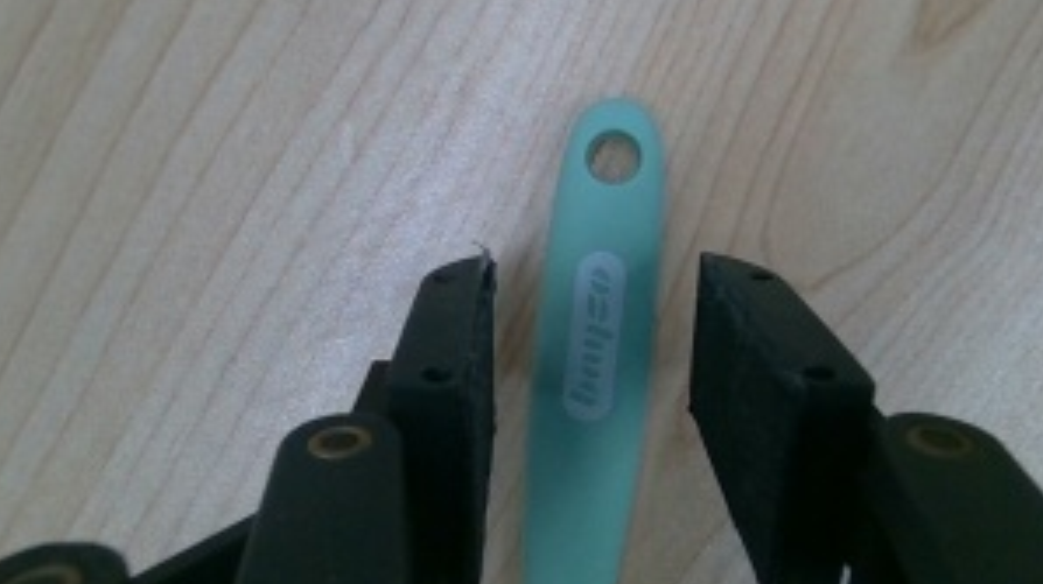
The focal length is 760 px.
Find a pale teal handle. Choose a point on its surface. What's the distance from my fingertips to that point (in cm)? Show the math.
Where the fingertips would meet: pixel (583, 327), depth ≈ 11.4 cm
Pale teal handle: pixel (593, 361), depth ≈ 11.5 cm
Forward = object depth - fingertip depth = 11.5 - 11.4 = 0.1 cm
Right of the fingertips ≈ 0.2 cm
Down from the fingertips ≈ 0.5 cm
Total distance = √(forward² + right² + down²) = √(0.1² + 0.2² + 0.5²) = 0.5 cm
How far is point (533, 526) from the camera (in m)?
0.118
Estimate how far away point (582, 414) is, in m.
0.116
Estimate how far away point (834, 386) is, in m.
0.070
